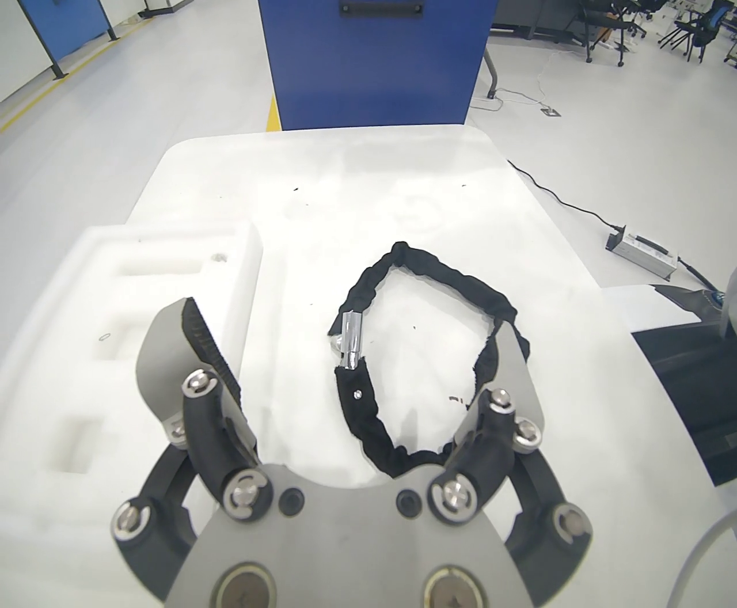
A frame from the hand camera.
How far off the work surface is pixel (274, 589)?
approx. 176 millimeters
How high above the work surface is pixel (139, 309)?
approx. 28 millimeters
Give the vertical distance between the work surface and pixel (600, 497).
approx. 0 millimeters
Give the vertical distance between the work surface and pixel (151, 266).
approx. 27 millimeters
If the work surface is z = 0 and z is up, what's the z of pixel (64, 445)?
approx. 29 millimeters
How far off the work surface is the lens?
approx. 242 millimeters
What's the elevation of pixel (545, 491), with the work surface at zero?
approx. 157 millimeters
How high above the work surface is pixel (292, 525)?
approx. 172 millimeters
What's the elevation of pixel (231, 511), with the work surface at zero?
approx. 174 millimeters
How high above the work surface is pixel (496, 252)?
approx. 0 millimeters
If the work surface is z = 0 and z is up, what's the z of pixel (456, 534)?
approx. 173 millimeters
